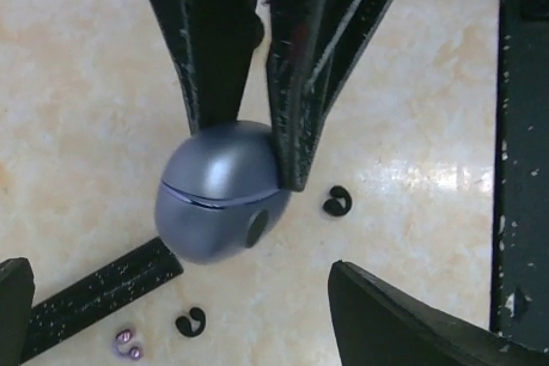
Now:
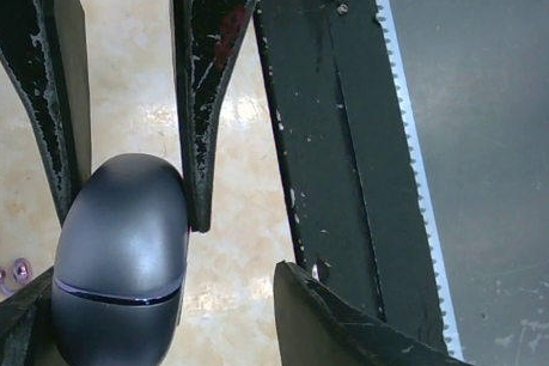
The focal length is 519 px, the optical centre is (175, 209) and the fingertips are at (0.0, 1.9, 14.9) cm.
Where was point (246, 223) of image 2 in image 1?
[445, 237]
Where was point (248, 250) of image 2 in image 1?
[441, 262]
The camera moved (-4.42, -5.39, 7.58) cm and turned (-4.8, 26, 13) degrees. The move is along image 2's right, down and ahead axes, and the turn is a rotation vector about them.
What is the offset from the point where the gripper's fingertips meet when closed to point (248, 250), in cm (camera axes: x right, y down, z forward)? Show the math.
Same point in image 1: (441, 262)
Lens distortion: small
Corrected for the turn = (441, 262) rotated by (4.8, -26, -13) degrees = (186, 185)
Parallax in y = 185 − 250 = -65 px
Pixels from centre = 185 − 209 = -24 px
Depth = (focal length × move down − pixels from centre × move ahead) ÷ parallax = (519 × (-5.39) − (-24) × 7.58) ÷ (-65) = (-2797.41 − (-181.92)) ÷ (-65) = -2615.49 ÷ (-65) = 40.2 cm
Right of the camera = (x − centre x) × depth ÷ focal length = (248 − 175) × 40.2 ÷ 519 = 5.7 cm
Down from the camera = (y − centre y) × depth ÷ focal length = (250 − 209) × 40.2 ÷ 519 = 3.2 cm
From the fingertips = (right, down, depth) − fingertips = (5.7, 3.2, 40.2) − (0.0, 1.9, 14.9) = (5.7, 1.3, 25.3) cm
Between the fingers? no
